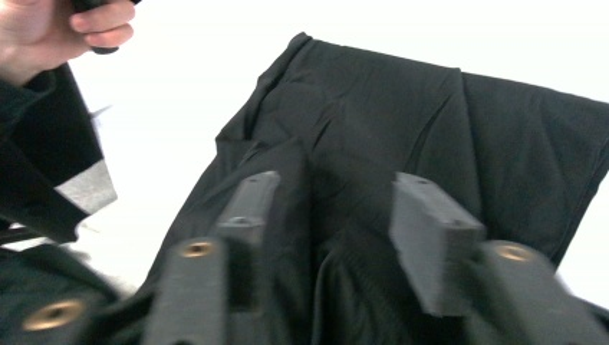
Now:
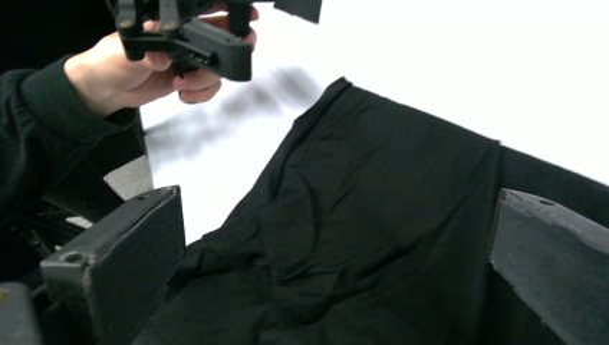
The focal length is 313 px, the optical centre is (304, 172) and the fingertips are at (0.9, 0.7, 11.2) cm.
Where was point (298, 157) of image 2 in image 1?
[271, 101]
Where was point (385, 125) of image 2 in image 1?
[351, 68]
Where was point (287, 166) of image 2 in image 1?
[261, 111]
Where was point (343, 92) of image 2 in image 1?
[305, 45]
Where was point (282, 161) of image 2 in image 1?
[255, 107]
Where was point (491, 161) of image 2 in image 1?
[453, 83]
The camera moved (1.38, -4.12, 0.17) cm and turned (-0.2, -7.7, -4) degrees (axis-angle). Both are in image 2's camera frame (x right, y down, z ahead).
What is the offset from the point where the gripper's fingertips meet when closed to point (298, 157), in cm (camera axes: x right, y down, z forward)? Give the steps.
Same point in image 1: (271, 101)
Lens distortion: small
Without the rotation = (271, 101) rotated by (0.2, 7.7, 4) degrees = (318, 99)
Disparity in y = 99 - 157 = -58 px
Pixels from centre = 99 - 172 = -73 px
Depth = (focal length * move down - pixels from centre * move ahead) / disparity = (313 * (-4.12) - (-73) * 0.17) / (-58) = (-1289.56 - (-12.41)) / (-58) = -1277.15 / (-58) = 22.0 cm
Right of the camera = (x - centre x) * depth / focal length = (298 - 304) * 22.0 / 313 = -0.4 cm
Down from the camera = (y - centre y) * depth / focal length = (157 - 172) * 22.0 / 313 = -1.1 cm
Offset = (right, down, depth) - fingertips = (-0.4, -1.1, 22.0) - (0.9, 0.7, 11.2) = (-1.3, -1.8, 10.8) cm
Between the fingers? no
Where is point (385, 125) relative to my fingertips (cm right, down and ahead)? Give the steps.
Same point in image 1: (351, 68)
Lens distortion: small
Without the rotation = (351, 68) rotated by (0.2, 7.7, 4) degrees = (403, 69)
Disparity in y = 69 - 125 = -56 px
Pixels from centre = 69 - 172 = -103 px
Depth = (focal length * move down - pixels from centre * move ahead) / disparity = (313 * (-4.12) - (-103) * 0.17) / (-56) = (-1289.56 - (-17.51)) / (-56) = -1272.05 / (-56) = 22.7 cm
Right of the camera = (x - centre x) * depth / focal length = (385 - 304) * 22.7 / 313 = 5.9 cm
Down from the camera = (y - centre y) * depth / focal length = (125 - 172) * 22.7 / 313 = -3.4 cm
Offset = (right, down, depth) - fingertips = (5.9, -3.4, 22.7) - (0.9, 0.7, 11.2) = (5.0, -4.1, 11.5) cm
Between the fingers? no
